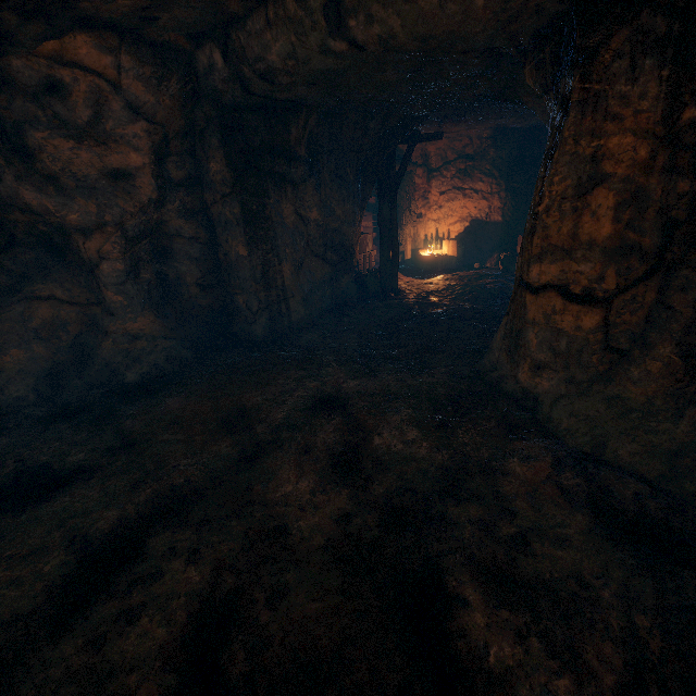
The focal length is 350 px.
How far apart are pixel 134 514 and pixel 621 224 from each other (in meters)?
5.54

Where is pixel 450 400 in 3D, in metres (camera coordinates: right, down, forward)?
(1.48, 0.76, 5.02)

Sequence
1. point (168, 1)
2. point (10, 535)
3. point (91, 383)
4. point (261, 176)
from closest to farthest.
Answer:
point (10, 535)
point (168, 1)
point (91, 383)
point (261, 176)

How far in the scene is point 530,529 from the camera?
306 cm

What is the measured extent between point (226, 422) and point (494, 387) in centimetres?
395

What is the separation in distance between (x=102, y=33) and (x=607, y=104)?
20.2ft

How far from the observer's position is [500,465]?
3.76 metres

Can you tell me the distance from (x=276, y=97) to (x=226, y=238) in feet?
8.82

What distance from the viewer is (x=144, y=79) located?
5.21 m

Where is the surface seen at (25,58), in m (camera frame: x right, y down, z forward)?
(-4.11, -3.69, 4.43)

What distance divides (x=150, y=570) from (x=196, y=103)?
699 cm

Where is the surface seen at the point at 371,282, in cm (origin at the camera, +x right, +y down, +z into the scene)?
(72, -204, 1079)

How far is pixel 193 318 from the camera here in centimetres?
780

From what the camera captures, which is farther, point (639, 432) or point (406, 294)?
point (406, 294)

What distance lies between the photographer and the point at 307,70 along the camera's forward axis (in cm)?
507

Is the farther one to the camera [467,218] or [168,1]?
[467,218]

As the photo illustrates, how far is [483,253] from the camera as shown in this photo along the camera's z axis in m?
13.3

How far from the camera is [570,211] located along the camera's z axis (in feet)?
11.9

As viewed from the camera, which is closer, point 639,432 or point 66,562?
point 66,562

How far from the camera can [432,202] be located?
1378cm

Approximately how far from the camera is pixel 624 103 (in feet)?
10.2

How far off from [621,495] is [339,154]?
8403mm

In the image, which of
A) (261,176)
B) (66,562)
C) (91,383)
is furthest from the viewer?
(261,176)
